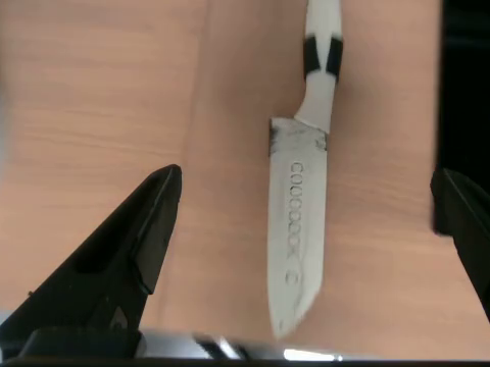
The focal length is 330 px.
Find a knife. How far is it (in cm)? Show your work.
Position in the image: (301, 220)
Edges: (270, 166), (327, 171)
Apparent size = sqrt((327 - 270)^2 + (171 - 166)^2) = 57 px
Physical size: about 4.4 cm
Distance = focal length * physical size / apparent size = 330 * 4.4 / 57 = 25.5 cm
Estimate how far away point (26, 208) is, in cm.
27.0
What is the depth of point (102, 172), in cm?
27.3
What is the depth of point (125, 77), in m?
0.288
